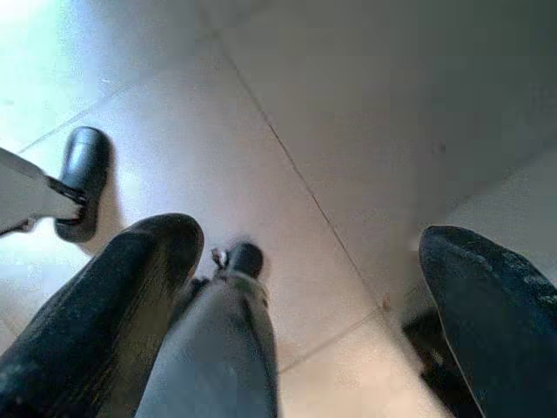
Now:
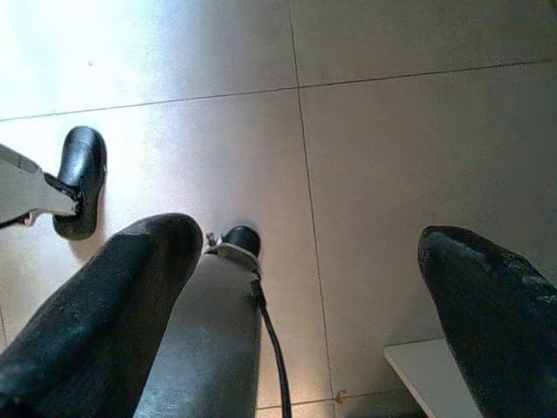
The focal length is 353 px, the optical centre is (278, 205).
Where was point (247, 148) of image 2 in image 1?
[198, 112]
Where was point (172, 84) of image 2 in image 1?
[99, 84]
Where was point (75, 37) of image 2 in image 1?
out of view
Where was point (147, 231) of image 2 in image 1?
on the gripper
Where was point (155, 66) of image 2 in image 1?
[74, 73]
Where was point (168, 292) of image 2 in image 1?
on the gripper
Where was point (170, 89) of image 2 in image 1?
[99, 89]
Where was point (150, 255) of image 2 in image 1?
on the gripper
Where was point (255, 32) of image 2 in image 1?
out of view
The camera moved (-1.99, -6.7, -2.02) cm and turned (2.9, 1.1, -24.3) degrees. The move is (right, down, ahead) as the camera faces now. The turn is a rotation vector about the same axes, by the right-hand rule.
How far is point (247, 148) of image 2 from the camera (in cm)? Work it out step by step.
Match in image 1: (198, 112)
Lens distortion: small
Without the rotation = (198, 112) rotated by (-2.9, -1.1, 24.3) degrees = (233, 104)
Parallax in y = 104 − 148 = -44 px
Pixels from centre = 104 − 205 = -101 px
Depth = (focal length × move down − pixels from centre × move ahead) / parallax = (353 × (-6.7) − (-101) × (-2.02)) / (-44) = (-2365.1 − 204.02) / (-44) = -2569.12 / (-44) = 58.4 cm
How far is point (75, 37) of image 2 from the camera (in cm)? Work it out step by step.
Match in image 1: out of view, so can't triangulate
Depth ≈ 57.1 cm
